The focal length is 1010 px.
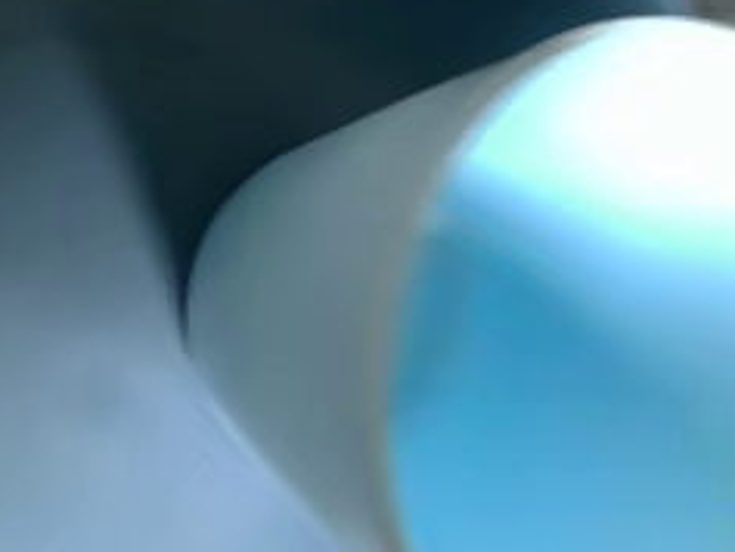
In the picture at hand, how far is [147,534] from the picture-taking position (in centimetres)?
17.4

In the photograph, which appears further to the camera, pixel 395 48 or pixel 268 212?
pixel 395 48

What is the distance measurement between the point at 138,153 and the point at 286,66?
0.100 feet

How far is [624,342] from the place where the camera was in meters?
0.159

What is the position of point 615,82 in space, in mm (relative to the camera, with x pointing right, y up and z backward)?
(31, 24, -123)

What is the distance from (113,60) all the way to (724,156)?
0.317 feet

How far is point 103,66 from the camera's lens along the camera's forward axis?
0.535 feet

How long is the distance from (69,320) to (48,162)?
1.02 inches

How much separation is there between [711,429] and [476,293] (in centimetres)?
5.1

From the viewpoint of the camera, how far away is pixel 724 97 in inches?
4.81

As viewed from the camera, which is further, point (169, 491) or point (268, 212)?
point (169, 491)

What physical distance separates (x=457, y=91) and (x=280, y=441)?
0.168 ft

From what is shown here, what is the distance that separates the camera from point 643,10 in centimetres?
15.9

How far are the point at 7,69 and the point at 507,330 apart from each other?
0.309 ft

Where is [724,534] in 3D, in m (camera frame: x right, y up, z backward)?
(0.047, -0.034, -0.136)

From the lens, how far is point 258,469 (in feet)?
0.596

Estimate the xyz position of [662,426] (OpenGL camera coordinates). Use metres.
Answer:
(0.043, -0.022, -0.151)

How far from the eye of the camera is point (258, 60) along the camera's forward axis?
174mm

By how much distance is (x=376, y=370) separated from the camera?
95 mm

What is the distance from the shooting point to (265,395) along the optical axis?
13.1 centimetres

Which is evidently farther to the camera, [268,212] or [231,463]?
[231,463]
